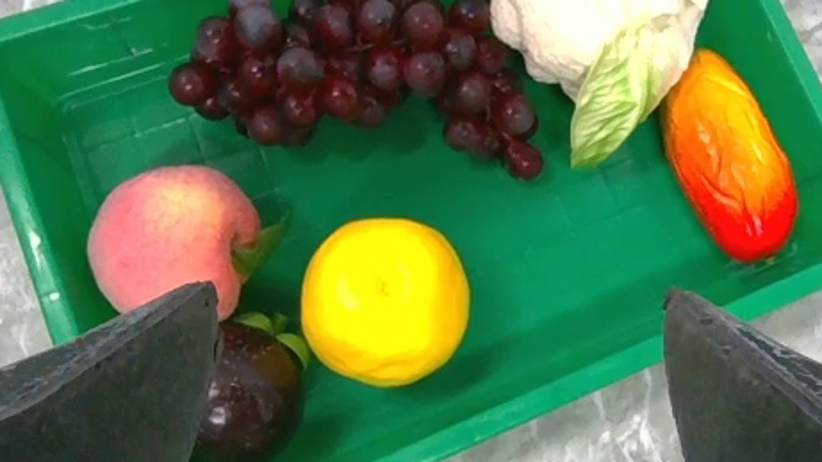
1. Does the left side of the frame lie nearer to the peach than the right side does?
Yes.
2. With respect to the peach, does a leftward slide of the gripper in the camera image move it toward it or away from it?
Toward it.
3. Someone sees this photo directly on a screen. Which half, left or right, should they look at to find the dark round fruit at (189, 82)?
Left.
